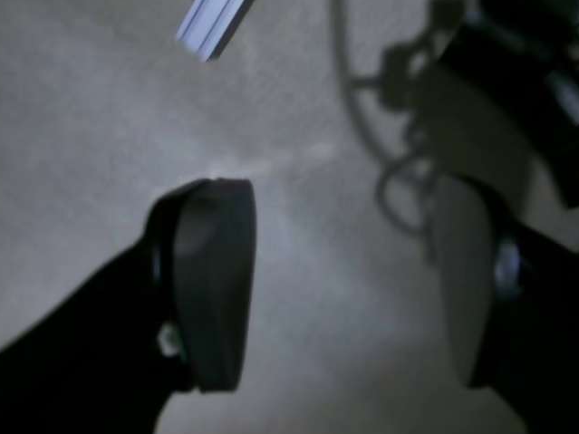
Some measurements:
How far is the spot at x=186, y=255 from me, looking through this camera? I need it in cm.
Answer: 8
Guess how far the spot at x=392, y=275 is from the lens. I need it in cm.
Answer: 21
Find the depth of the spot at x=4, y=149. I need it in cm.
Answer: 22
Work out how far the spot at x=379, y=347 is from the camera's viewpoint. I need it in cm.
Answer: 22
